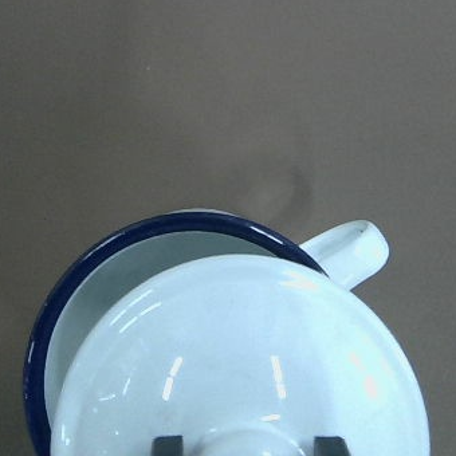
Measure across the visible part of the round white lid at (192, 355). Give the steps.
Real size: about 8.9 cm
Edge pixels: (77, 355), (403, 355)
Apparent size = 403 - 77 = 326 px
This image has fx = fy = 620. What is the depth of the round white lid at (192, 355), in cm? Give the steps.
Depth = focal length * real size / apparent size = 620 * 8.9 / 326 = 16.9 cm
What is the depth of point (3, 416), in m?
0.296
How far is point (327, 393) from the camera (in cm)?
16.5
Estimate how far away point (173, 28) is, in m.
0.303
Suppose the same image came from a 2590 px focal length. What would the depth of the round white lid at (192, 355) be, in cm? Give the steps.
Depth = focal length * real size / apparent size = 2590 * 8.9 / 326 = 70.7 cm
